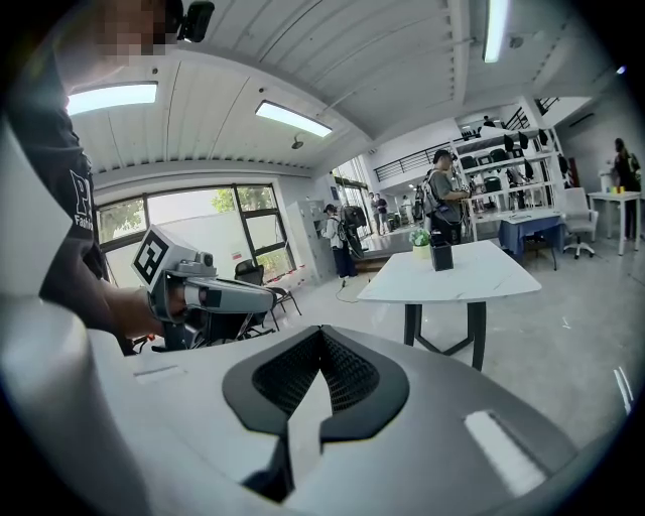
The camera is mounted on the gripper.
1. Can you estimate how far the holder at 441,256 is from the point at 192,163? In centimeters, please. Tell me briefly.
The holder at 441,256 lies at a distance from the point at 192,163 of about 335.2cm.
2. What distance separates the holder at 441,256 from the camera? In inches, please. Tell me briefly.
The holder at 441,256 has a depth from the camera of 23.8in.
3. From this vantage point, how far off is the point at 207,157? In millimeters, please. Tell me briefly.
Seen from the camera, the point at 207,157 lies at a depth of 1971mm.
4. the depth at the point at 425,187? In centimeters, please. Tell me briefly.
The camera sees the point at 425,187 at a depth of 164.5cm.
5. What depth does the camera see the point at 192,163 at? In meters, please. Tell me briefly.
The point at 192,163 appears at a camera distance of 1.850m.
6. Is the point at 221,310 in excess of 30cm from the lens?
No.
